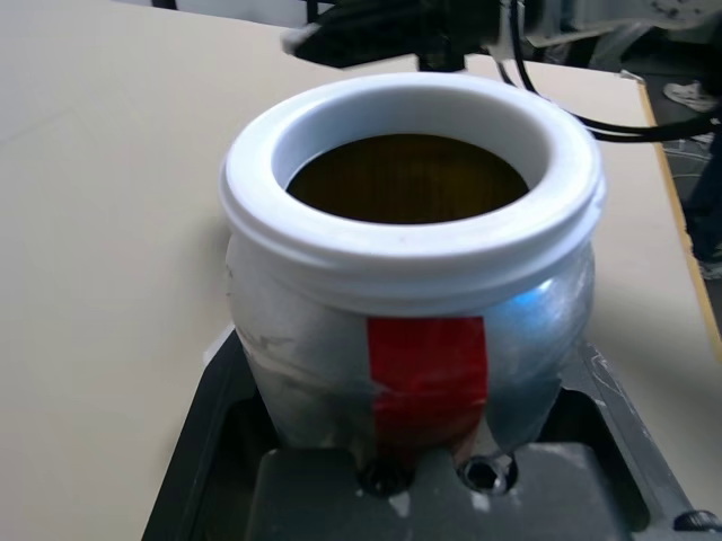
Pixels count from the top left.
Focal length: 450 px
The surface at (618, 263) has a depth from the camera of thirty-three centimetres.
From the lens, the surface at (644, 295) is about thirty centimetres away.
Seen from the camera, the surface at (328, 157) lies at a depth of eight centimetres.
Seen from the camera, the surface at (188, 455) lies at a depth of seven centimetres.
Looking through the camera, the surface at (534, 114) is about seven centimetres away.
